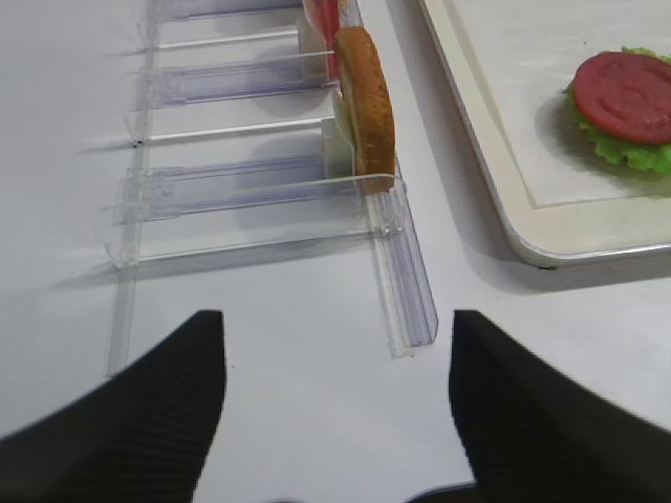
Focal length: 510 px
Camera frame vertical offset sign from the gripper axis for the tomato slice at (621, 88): up
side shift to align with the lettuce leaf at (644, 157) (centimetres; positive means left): -20.0
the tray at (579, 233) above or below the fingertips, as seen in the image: above
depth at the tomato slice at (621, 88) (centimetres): 35.4
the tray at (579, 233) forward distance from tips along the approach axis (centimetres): 19.8
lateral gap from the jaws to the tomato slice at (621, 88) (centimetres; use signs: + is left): -19.6
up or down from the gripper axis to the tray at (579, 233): down
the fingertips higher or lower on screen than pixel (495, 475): higher
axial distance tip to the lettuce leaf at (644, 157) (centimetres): 22.4
